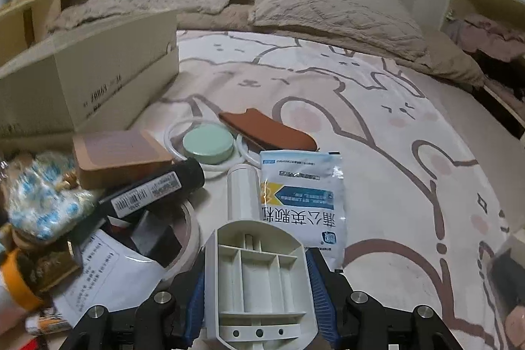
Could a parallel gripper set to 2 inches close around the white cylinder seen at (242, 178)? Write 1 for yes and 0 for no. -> 1
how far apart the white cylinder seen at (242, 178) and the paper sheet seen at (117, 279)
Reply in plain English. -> ~3.7 inches
